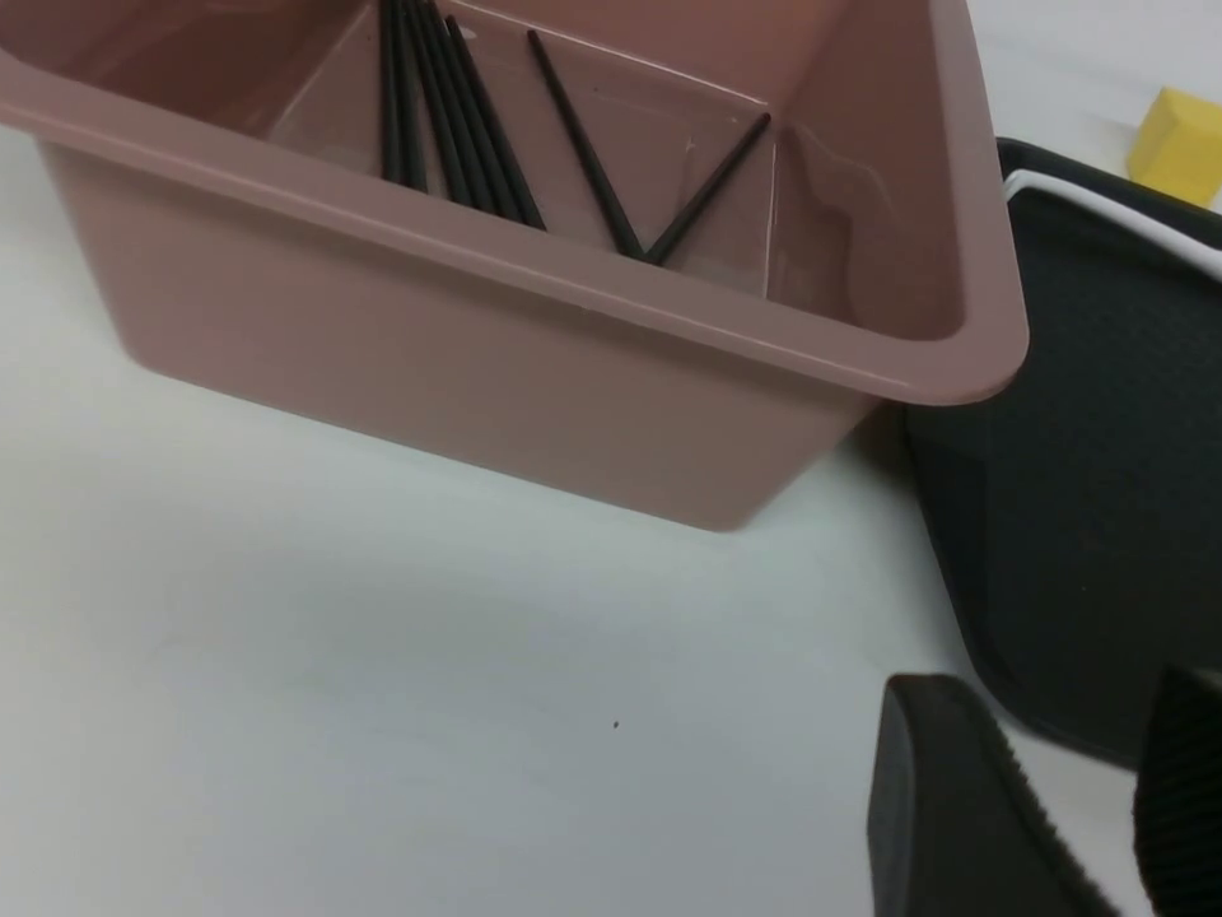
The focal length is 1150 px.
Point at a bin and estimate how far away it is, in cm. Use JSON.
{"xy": [456, 344], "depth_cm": 22.7}
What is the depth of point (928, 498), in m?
0.291
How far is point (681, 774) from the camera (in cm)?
22.7
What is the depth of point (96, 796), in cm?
19.2
